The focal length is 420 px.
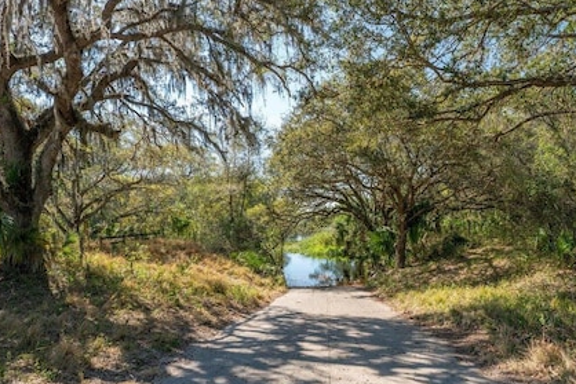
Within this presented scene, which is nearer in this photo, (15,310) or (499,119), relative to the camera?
(15,310)

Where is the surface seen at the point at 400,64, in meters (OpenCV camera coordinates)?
(1.76, -1.96, 6.55)

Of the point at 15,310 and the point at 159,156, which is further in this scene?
the point at 159,156

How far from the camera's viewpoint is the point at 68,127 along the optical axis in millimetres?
8042

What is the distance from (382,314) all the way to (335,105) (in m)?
5.44

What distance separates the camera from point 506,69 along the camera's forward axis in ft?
20.3

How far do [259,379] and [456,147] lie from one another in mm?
9016

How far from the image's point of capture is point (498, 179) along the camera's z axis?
11.4 meters

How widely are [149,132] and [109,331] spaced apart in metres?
5.67

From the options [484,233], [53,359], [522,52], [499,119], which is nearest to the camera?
[53,359]

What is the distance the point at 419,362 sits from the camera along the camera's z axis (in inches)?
185

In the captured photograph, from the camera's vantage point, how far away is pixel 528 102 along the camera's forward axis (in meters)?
7.49

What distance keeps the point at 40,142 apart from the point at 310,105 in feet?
18.2

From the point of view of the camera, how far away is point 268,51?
8395mm

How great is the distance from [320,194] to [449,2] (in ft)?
42.7

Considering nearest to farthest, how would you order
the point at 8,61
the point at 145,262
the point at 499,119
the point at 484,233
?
the point at 8,61
the point at 499,119
the point at 145,262
the point at 484,233

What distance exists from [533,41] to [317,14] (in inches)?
136

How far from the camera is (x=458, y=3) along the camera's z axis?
5306 millimetres

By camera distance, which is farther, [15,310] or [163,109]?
[163,109]

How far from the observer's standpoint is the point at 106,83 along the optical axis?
823cm

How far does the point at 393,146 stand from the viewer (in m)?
13.3

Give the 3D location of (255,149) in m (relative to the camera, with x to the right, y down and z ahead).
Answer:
(-0.71, -0.96, 10.00)

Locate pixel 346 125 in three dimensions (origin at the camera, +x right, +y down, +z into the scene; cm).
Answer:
(177, -192, 1250)
